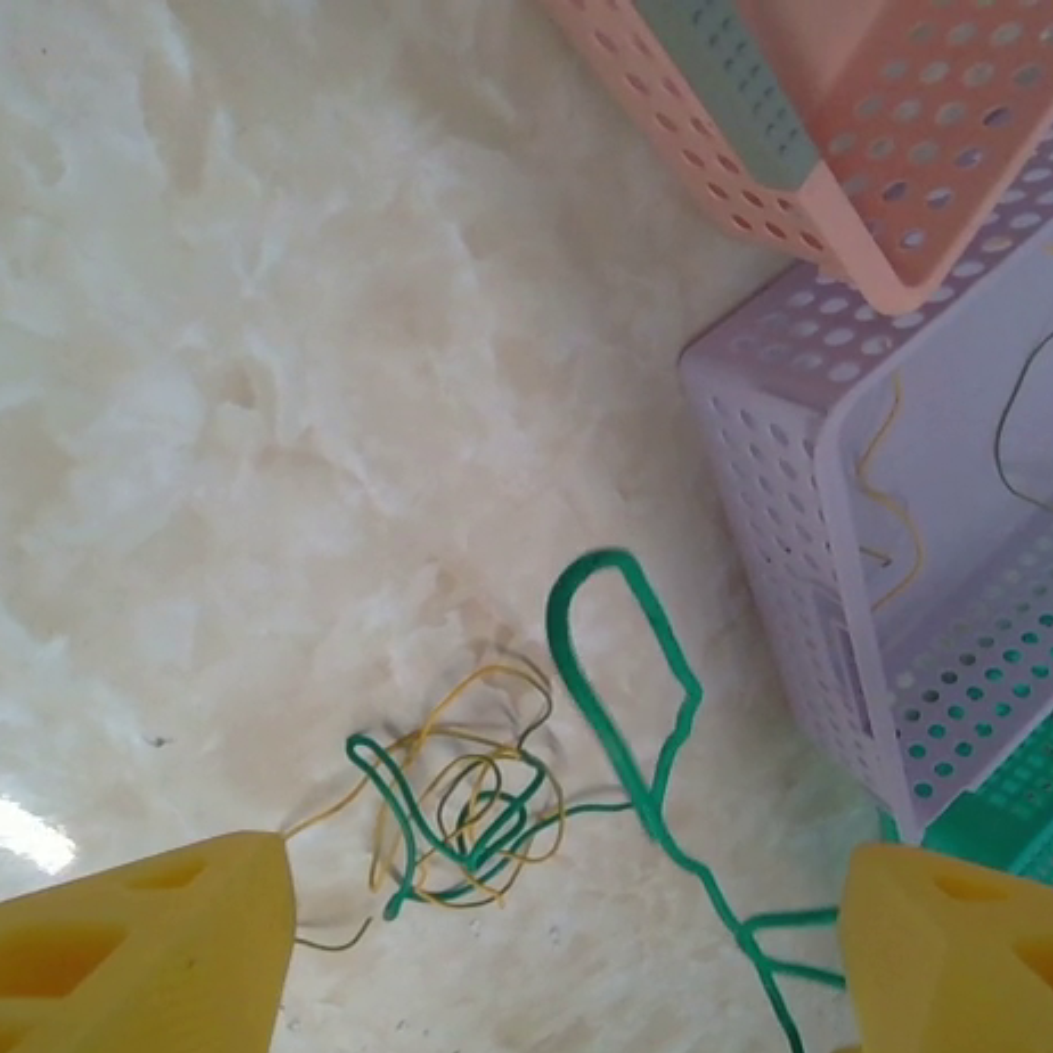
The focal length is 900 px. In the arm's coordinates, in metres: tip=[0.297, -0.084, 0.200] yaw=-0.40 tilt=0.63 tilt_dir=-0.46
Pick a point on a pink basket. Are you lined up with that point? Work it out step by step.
Pink basket: at (924, 101)
Going straight down, the gripper lands at: (138, 406)
Error right in the picture ~ 0.237 m
Error up in the picture ~ 0.069 m
Picture right, in the arm's axes = (cos(yaw), sin(yaw)) = (cos(-0.40), sin(-0.40)) = (0.921, -0.389)
Picture up, in the arm's axes = (-sin(yaw), cos(yaw)) = (0.389, 0.921)
Move = error right * picture right + error up * picture up = 0.237 * (0.921, -0.389) + 0.069 * (0.389, 0.921) = (0.245, -0.029) m
Target = tip + move = (0.297, -0.084) + (0.245, -0.029) = (0.542, -0.113) m
Length of the move = sqrt(0.245**2 + (-0.029)**2) = 0.247 m
Lined up (within 0.02 m)? 0.247 >= 0.02, so no
